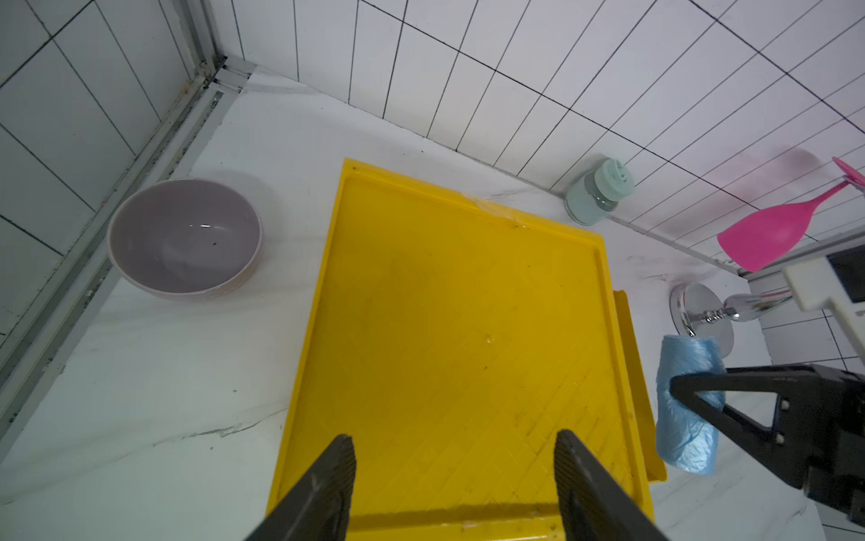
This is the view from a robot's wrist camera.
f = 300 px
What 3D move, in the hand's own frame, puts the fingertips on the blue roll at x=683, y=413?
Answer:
Move the gripper 18.8 cm to the right, 11.6 cm down and 10.6 cm forward.
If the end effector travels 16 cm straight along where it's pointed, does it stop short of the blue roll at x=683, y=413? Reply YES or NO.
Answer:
NO
